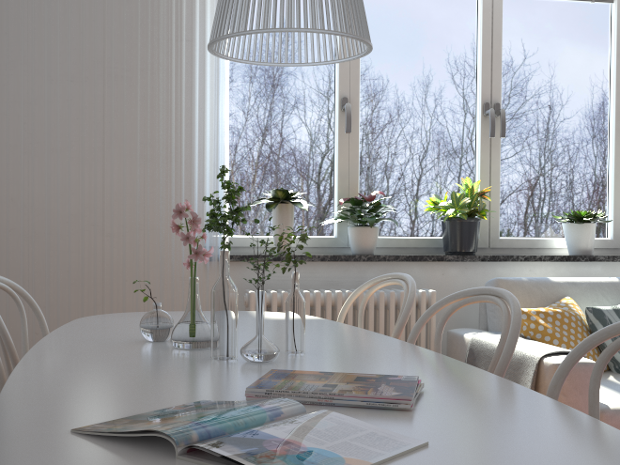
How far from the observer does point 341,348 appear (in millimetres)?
1964

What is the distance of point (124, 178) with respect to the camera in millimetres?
3647

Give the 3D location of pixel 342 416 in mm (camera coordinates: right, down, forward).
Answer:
(45, 258, 1165)

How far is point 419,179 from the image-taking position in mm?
4315

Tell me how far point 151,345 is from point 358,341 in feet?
1.69

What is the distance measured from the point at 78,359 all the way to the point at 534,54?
3411 mm

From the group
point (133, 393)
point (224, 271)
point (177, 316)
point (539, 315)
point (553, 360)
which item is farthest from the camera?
point (539, 315)

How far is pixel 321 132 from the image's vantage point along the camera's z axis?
4.19m

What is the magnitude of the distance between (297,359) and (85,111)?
7.13 ft

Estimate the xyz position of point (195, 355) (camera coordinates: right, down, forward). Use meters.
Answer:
(-0.25, 0.27, 1.82)

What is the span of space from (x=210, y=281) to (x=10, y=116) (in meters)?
1.12

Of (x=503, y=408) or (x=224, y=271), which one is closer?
(x=503, y=408)

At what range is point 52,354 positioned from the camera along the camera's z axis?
1.80m

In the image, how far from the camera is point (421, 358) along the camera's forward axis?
184cm

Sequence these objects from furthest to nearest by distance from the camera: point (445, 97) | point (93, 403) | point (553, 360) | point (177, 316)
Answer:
1. point (445, 97)
2. point (553, 360)
3. point (177, 316)
4. point (93, 403)

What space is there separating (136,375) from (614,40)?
3780 mm

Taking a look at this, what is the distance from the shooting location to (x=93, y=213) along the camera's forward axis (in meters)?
3.62

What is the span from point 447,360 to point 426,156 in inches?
103

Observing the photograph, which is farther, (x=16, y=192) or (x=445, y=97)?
(x=445, y=97)

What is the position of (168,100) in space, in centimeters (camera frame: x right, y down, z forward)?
(-63, -58, 367)

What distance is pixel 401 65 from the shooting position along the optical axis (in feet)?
14.1

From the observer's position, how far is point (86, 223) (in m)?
3.59
